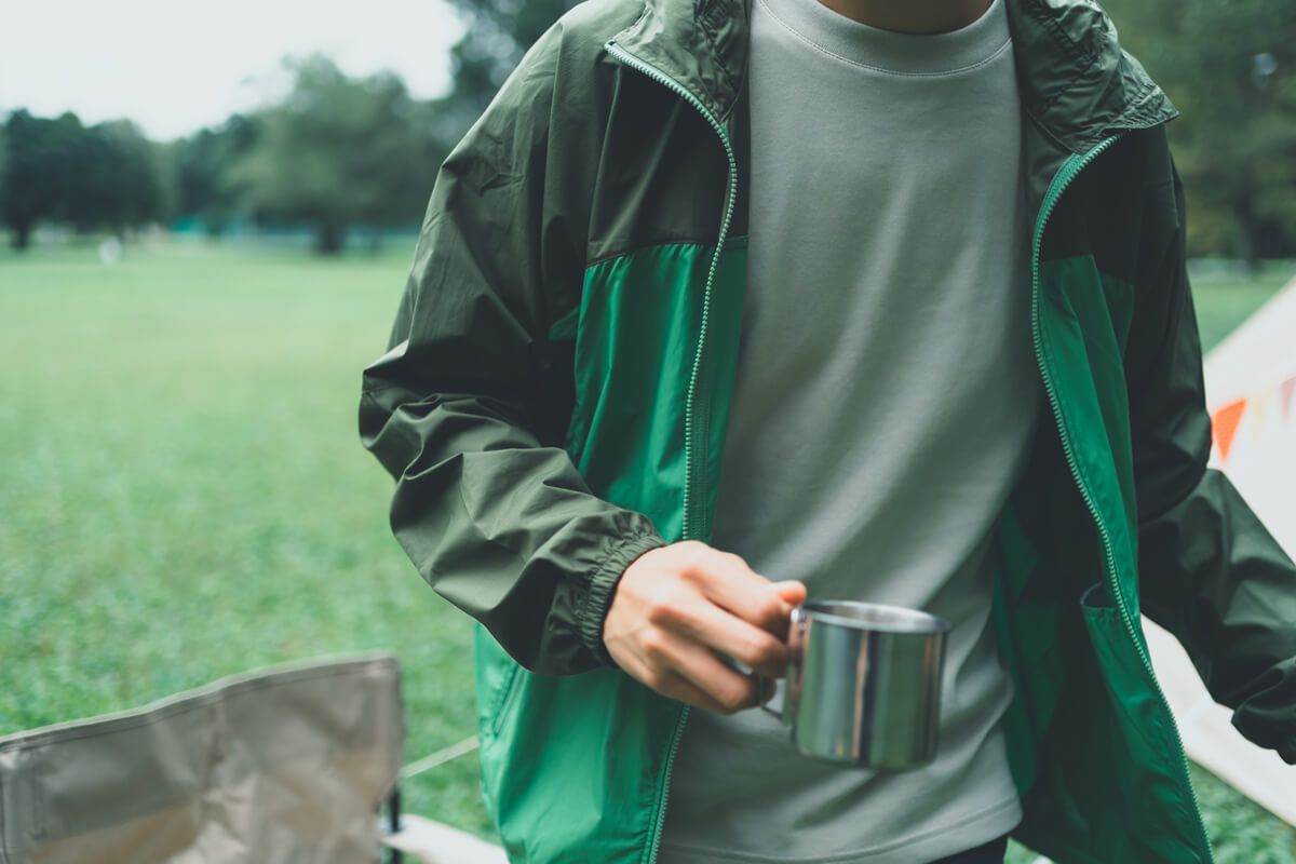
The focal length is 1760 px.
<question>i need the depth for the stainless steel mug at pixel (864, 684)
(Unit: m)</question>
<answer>The stainless steel mug at pixel (864, 684) sits about 0.869 m away.</answer>
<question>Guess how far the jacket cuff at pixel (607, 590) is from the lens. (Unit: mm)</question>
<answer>Roughly 940 mm.</answer>
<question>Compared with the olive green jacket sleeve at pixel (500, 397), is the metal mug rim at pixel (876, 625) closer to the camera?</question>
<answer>yes</answer>
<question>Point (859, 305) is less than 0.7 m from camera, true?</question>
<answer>no</answer>
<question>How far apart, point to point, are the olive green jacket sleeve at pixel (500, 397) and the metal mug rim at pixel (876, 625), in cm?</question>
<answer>Looks like 32.8 cm.</answer>
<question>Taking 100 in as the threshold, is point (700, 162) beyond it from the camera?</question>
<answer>no</answer>
